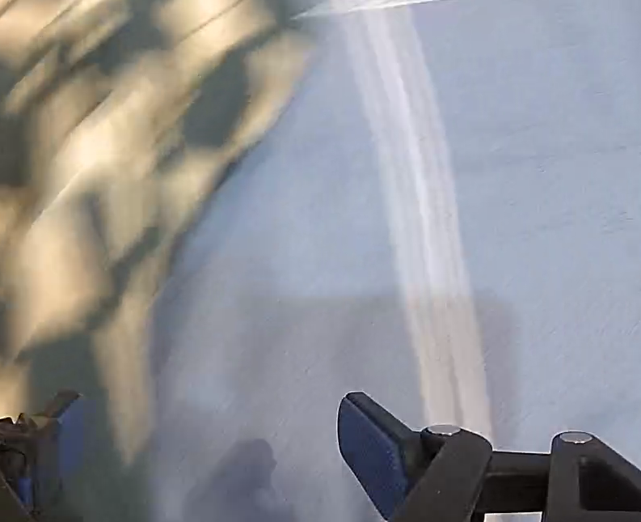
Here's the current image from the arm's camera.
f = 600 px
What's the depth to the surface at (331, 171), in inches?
approximately 10.4 in

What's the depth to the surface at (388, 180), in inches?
approximately 10.2 in

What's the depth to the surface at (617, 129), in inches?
approximately 9.8 in

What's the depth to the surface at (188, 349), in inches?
approximately 9.3 in

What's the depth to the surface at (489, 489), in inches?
approximately 3.5 in

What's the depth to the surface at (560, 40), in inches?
approximately 10.8 in

